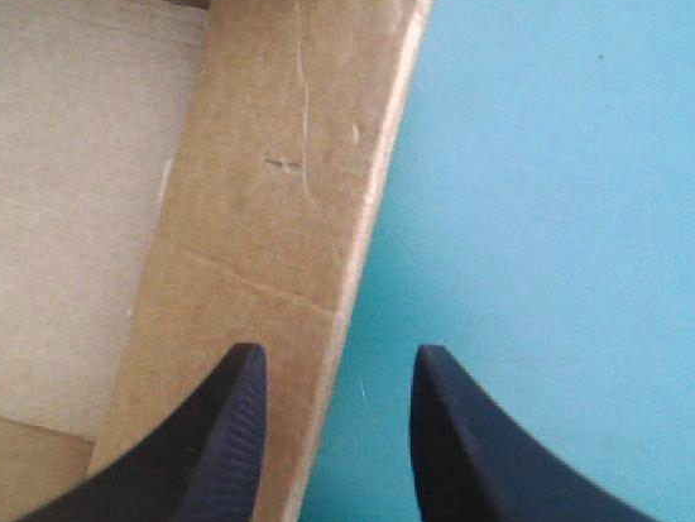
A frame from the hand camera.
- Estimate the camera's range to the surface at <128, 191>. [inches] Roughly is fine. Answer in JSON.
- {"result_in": 9}
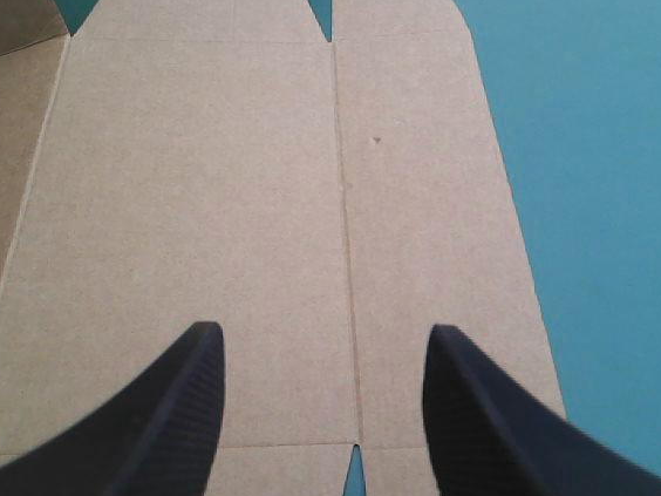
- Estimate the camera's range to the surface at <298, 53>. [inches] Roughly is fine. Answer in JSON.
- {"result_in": 16}
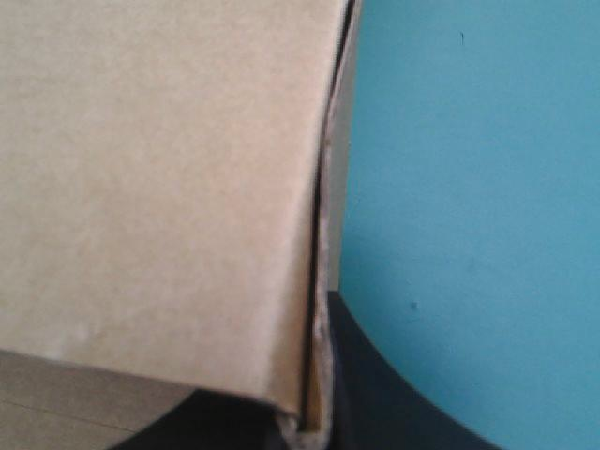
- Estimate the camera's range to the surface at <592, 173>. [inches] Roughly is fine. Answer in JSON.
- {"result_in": 10}
